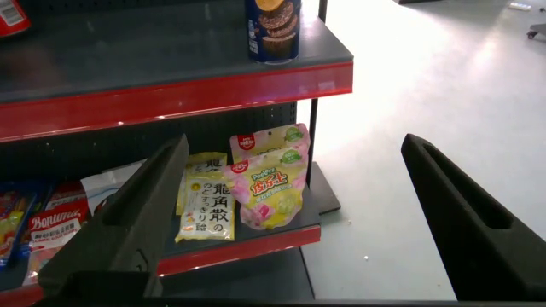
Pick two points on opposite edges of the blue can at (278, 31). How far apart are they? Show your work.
Actual size ≈ 6.3 cm
Endpoints: (247, 31), (299, 31)
Size in the image = 299 - 247 = 52 px
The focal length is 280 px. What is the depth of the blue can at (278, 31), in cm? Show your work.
Distance = focal length × actual size / size in the image = 280 × 6.3 / 52 = 33.9 cm
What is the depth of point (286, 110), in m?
0.824
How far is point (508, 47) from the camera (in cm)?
249.1
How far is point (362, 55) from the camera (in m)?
2.383
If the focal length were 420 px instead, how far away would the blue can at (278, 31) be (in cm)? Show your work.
Distance = focal length × actual size / size in the image = 420 × 6.3 / 52 = 50.9 cm
